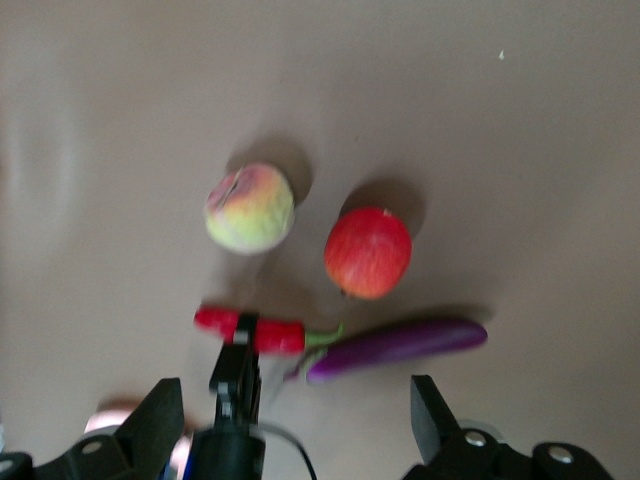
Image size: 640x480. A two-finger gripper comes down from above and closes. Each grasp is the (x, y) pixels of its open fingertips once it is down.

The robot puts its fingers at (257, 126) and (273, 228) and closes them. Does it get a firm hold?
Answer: No

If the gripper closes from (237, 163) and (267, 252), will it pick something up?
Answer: Yes

